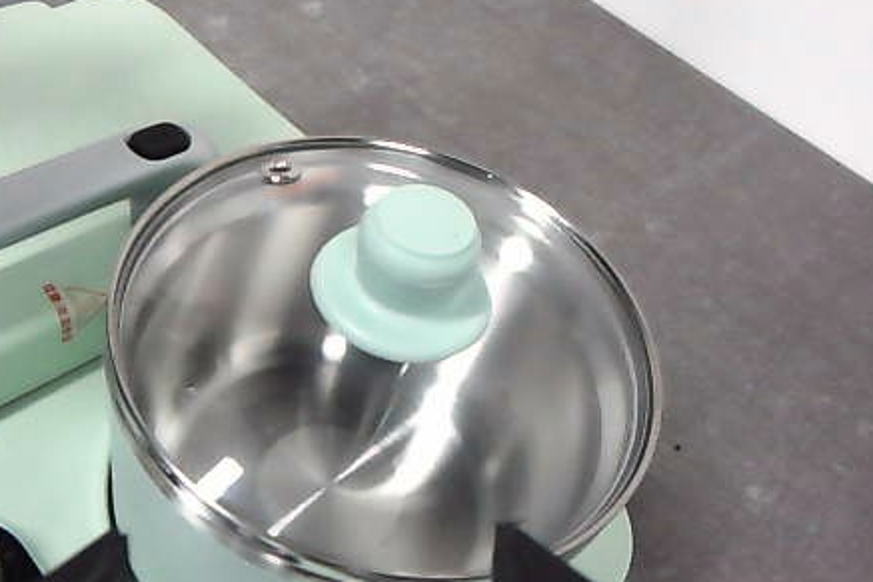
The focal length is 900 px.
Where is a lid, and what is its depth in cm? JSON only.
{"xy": [420, 283], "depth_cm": 22.3}
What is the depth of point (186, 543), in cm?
23.2
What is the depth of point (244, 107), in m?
0.402
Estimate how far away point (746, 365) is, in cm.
47.6
